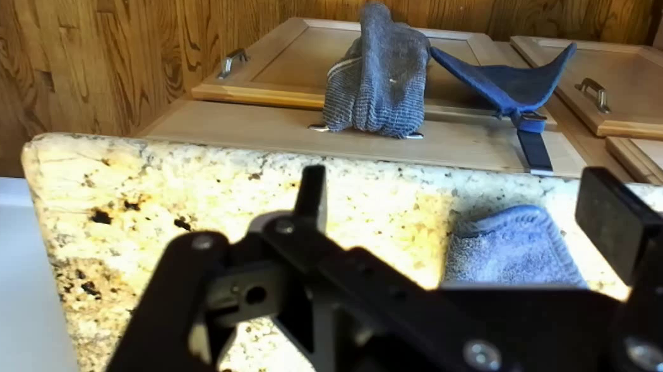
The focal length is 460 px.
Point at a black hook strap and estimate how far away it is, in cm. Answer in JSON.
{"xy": [534, 152], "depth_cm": 46.1}
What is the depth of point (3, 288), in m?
1.272
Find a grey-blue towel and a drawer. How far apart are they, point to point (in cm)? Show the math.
Grey-blue towel: pixel (377, 75), depth ≈ 53.3 cm
Drawer: pixel (257, 126), depth ≈ 51.2 cm
Difference in the image plane ≈ 14.5 cm
Depth difference = 53.3 - 51.2 = 2.1 cm
Distance = √(difference in the image plane² + depth difference²) = √(14.5² + 2.1²) = 14.7 cm
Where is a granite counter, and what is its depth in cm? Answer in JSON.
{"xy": [169, 189], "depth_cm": 41.9}
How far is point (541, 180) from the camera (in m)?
0.402
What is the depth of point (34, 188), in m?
0.431
